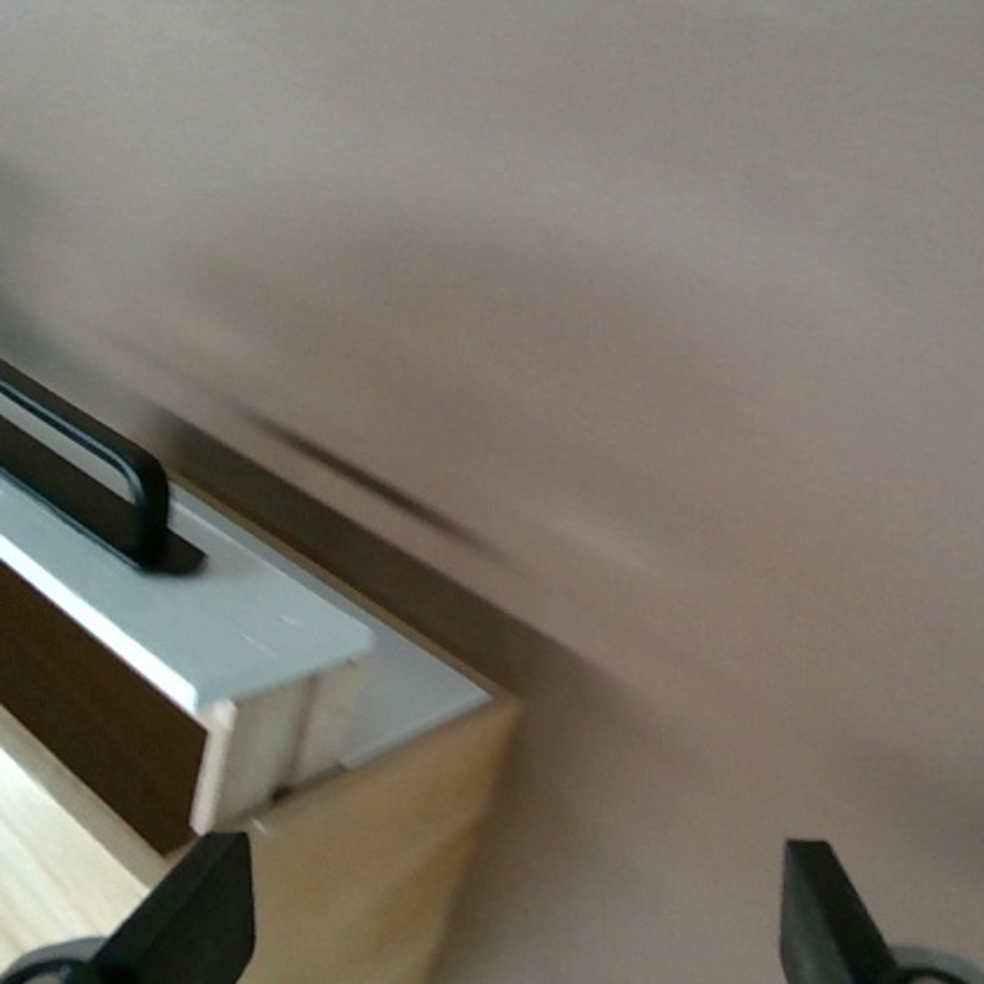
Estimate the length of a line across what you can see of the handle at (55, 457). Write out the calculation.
True span ≈ 4.0 cm
Endpoints: (33, 492), (85, 412)
Span in the image = √((85 − 33)² + (492 − 412)²) = 95 px
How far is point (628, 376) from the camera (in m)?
0.381
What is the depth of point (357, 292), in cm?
45.5
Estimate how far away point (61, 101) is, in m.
0.569
